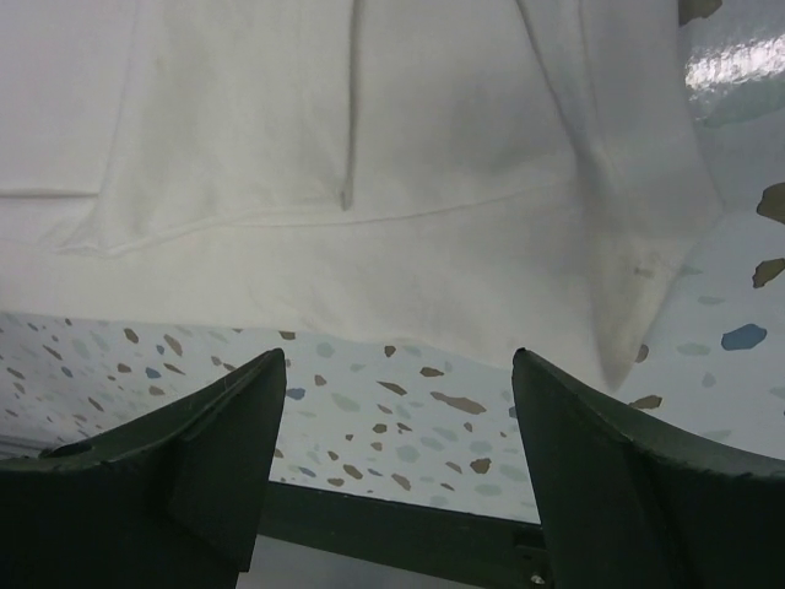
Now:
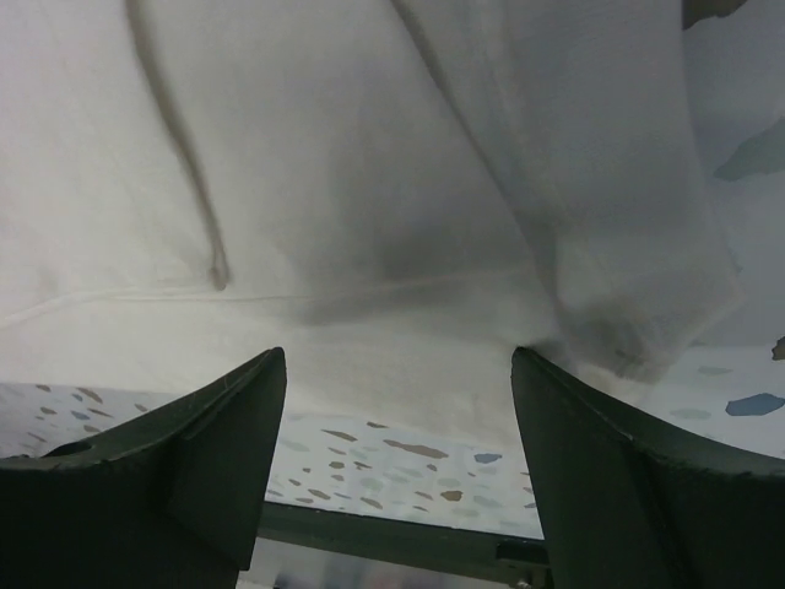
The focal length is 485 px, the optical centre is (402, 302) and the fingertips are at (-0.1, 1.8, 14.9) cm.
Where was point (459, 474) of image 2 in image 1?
[492, 435]
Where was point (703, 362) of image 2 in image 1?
[701, 291]
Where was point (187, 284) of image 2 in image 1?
[320, 204]
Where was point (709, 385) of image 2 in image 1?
[707, 317]
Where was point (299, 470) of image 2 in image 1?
[342, 438]
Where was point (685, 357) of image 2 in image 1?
[687, 286]
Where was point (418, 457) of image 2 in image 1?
[459, 413]
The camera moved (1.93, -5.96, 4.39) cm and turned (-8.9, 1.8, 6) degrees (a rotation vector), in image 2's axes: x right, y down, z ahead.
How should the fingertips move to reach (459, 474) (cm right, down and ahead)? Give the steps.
Match in image 1: (492, 435)
Lens distortion: small
Corrected for the turn = (492, 435) rotated by (8.9, -1.8, -6) degrees = (483, 347)
Parallax in y = 347 - 474 = -127 px
Pixels from centre = 347 - 302 = 45 px
Depth = (focal length × move down - pixels from centre × move ahead) / parallax = (485 × (-5.96) - 45 × 4.39) / (-127) = (-2890.6 - 197.55) / (-127) = -3088.15 / (-127) = 24.3 cm
Right of the camera = (x - centre x) × depth / focal length = (459 - 402) × 24.3 / 485 = 2.9 cm
Down from the camera = (y - centre y) × depth / focal length = (474 - 302) × 24.3 / 485 = 8.6 cm
From the fingertips = (right, down, depth) - fingertips = (2.9, 8.6, 24.3) - (-0.1, 1.8, 14.9) = (3.0, 6.8, 9.4) cm
Between the fingers? no
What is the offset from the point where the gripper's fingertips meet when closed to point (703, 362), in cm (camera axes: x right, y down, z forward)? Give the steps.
Match in image 1: (701, 291)
Lens distortion: small
Corrected for the turn = (701, 291) rotated by (8.9, -1.8, -6) degrees = (680, 185)
Parallax in y = 185 - 362 = -177 px
Pixels from centre = 185 - 302 = -117 px
Depth = (focal length × move down - pixels from centre × move ahead) / parallax = (485 × (-5.96) - (-117) × 4.39) / (-177) = (-2890.6 - (-513.63)) / (-177) = -2376.97 / (-177) = 13.4 cm
Right of the camera = (x - centre x) × depth / focal length = (703 - 402) × 13.4 / 485 = 8.3 cm
Down from the camera = (y - centre y) × depth / focal length = (362 - 302) × 13.4 / 485 = 1.7 cm
From the fingertips = (right, down, depth) - fingertips = (8.3, 1.7, 13.4) - (-0.1, 1.8, 14.9) = (8.4, -0.1, -1.5) cm
Between the fingers? no
